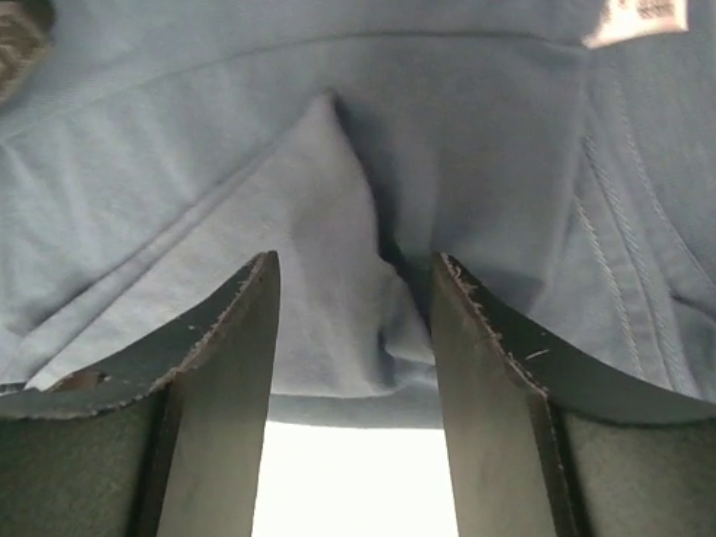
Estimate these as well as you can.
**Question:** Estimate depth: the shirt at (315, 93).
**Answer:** 16.0 cm.

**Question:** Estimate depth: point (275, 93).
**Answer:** 16.4 cm.

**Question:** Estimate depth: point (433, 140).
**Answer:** 15.0 cm.

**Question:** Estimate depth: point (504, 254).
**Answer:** 15.0 cm.

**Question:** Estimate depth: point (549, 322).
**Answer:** 15.3 cm.

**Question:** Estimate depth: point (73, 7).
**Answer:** 17.6 cm.

